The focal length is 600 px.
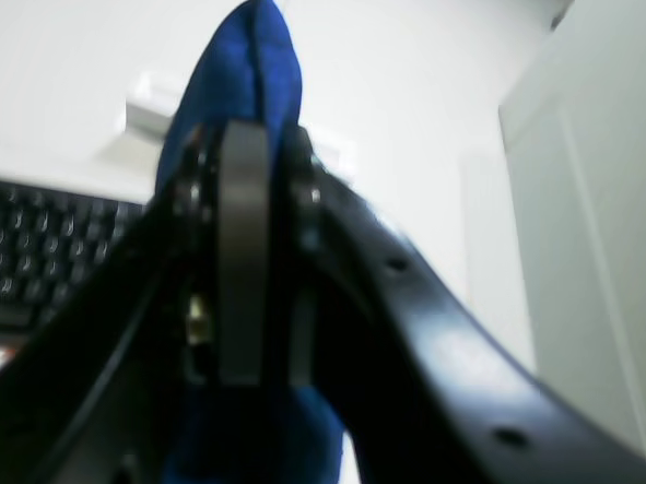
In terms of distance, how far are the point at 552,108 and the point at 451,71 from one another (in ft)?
0.686

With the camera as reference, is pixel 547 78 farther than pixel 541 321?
Yes

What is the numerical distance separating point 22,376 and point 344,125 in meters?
0.648

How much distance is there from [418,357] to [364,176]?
23.09 inches

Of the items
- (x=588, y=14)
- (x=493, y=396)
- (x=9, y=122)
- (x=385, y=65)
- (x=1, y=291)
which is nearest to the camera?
(x=493, y=396)

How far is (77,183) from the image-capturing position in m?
0.504

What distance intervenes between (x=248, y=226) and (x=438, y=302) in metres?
0.032

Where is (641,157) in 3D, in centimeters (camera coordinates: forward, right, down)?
(51.4, 25.6, -6.9)

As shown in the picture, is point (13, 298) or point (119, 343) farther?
point (13, 298)

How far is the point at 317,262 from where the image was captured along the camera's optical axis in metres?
0.091

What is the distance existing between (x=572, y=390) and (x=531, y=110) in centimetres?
35.3

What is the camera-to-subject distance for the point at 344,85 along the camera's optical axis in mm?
742

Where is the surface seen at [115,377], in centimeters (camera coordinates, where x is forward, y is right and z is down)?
(6.5, -2.3, 1.5)

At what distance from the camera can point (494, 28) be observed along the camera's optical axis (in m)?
0.988

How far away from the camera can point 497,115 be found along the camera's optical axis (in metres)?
0.822

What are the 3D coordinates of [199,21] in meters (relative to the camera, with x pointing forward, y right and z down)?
(0.717, -0.154, -0.273)

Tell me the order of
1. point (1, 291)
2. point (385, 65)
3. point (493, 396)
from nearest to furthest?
point (493, 396) → point (1, 291) → point (385, 65)

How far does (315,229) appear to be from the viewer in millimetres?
94

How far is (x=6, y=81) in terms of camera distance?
54.5cm

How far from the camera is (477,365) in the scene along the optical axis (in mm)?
68

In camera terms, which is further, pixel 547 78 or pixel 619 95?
pixel 547 78

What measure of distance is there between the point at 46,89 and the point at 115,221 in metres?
0.189

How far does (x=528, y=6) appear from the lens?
3.596 feet
